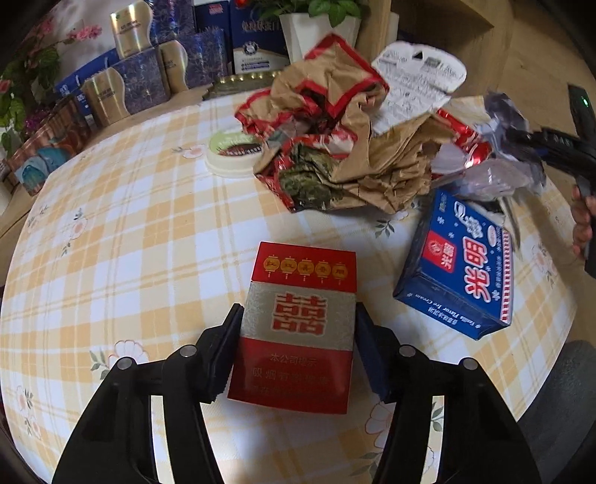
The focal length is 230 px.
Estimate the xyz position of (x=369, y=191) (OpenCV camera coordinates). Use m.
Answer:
(0.041, -0.032, 0.123)

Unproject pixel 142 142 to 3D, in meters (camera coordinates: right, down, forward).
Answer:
(-0.225, -0.154, 0.255)

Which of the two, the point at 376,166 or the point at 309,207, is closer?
the point at 376,166

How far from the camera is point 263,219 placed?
17.5 centimetres

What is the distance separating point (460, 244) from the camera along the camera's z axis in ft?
0.39

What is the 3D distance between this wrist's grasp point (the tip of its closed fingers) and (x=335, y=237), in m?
0.06

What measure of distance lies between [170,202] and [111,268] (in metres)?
0.08

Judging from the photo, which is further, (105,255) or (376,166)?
(105,255)

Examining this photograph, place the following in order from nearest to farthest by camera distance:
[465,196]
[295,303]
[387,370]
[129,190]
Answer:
[387,370], [295,303], [465,196], [129,190]

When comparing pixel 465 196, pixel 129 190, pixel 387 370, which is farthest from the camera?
pixel 129 190

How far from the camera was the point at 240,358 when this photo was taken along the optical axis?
9.3 centimetres

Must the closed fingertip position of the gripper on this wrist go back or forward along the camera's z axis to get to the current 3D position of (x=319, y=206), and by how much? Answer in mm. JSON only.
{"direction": "forward", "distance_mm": 38}

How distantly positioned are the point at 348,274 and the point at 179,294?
109 millimetres

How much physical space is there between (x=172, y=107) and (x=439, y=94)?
0.52 metres

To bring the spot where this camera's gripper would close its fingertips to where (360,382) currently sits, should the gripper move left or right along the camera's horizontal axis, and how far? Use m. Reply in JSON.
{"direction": "right", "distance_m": 0.037}

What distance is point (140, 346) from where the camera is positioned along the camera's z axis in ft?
0.38

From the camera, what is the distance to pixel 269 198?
18.7 cm

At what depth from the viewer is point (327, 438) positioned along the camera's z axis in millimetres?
93

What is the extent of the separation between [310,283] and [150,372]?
3.31 inches

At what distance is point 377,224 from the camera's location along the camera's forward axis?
175 mm

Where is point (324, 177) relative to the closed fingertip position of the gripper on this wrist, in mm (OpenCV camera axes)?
(18, -78, 8)

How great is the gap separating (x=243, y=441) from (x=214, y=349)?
7.0 cm

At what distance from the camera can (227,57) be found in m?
0.43

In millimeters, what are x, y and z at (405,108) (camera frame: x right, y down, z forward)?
(85, -109, 141)

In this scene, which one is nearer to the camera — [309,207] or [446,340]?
[446,340]

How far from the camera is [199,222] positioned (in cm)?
17.2

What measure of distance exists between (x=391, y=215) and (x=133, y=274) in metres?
0.21
